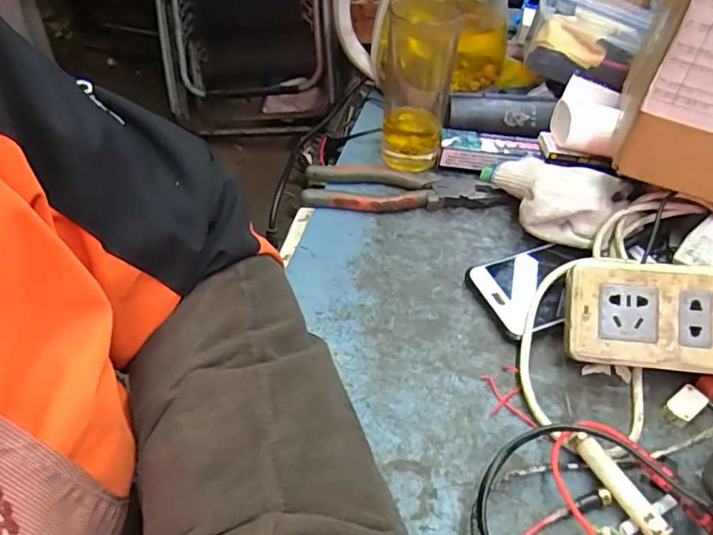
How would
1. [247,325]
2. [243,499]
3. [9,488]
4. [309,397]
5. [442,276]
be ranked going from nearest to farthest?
[9,488] < [243,499] < [309,397] < [247,325] < [442,276]

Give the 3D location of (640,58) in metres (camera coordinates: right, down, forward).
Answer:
(0.287, -0.212, 0.545)

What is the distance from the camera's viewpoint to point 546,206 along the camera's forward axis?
45.3 centimetres

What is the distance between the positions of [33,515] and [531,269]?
0.414 m

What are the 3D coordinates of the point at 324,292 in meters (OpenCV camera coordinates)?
(-0.025, 0.019, 0.434)

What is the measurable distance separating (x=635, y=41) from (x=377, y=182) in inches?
12.28

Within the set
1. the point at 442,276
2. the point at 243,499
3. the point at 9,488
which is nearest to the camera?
the point at 9,488

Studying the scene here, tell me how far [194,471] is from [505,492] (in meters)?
0.189

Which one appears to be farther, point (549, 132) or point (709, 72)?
point (549, 132)

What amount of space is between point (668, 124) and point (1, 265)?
403 mm

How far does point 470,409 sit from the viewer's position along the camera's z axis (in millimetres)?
365

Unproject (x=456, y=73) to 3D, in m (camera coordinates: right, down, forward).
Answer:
(0.111, -0.217, 0.608)

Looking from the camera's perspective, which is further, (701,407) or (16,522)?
(701,407)

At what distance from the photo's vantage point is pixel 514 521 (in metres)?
0.315

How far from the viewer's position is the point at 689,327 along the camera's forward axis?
35.9 centimetres

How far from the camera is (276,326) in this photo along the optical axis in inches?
12.31

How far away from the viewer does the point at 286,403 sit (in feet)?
0.847

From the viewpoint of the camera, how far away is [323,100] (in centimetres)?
183.2

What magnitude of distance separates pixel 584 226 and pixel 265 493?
347 millimetres

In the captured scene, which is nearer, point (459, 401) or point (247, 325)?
point (247, 325)

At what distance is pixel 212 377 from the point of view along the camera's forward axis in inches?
10.48

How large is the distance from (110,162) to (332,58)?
155.7cm

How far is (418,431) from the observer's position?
35.2 centimetres
